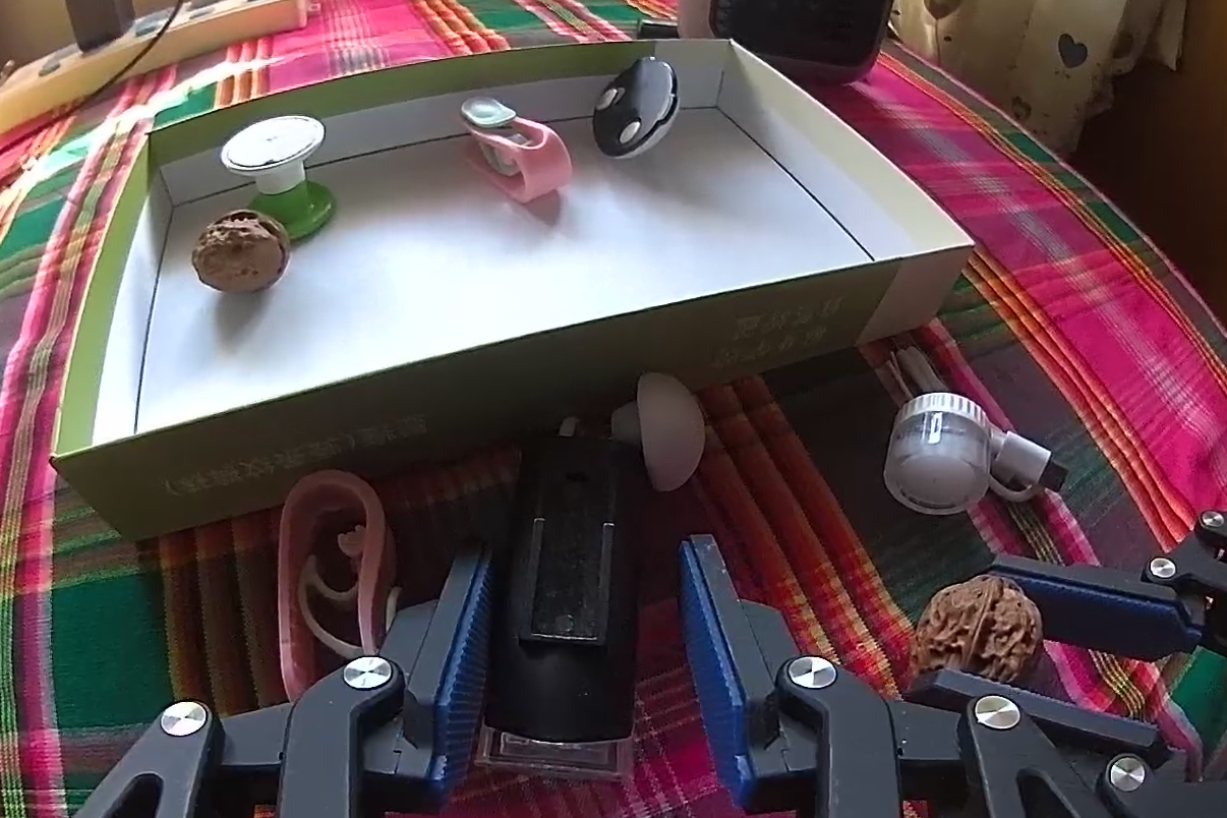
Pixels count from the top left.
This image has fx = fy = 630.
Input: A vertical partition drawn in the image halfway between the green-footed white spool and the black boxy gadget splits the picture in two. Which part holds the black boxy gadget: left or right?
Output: right
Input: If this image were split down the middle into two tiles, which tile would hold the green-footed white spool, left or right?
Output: left
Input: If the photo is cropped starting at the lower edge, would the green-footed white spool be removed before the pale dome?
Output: no
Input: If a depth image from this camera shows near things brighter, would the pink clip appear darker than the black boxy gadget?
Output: yes
